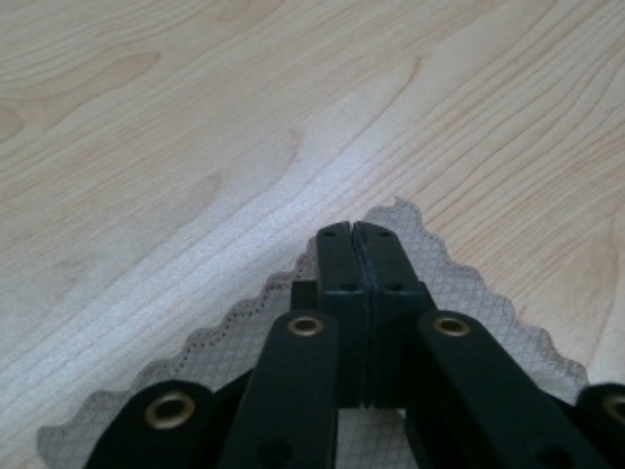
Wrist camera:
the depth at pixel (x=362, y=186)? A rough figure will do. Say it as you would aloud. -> fifteen centimetres
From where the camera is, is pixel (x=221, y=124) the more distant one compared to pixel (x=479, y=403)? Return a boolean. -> true
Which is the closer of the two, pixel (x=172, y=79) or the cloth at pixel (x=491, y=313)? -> the cloth at pixel (x=491, y=313)
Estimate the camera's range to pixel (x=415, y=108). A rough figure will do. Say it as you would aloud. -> sixteen centimetres
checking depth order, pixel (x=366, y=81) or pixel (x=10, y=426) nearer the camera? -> pixel (x=10, y=426)
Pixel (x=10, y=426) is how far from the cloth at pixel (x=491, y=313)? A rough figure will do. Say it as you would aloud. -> thirteen centimetres
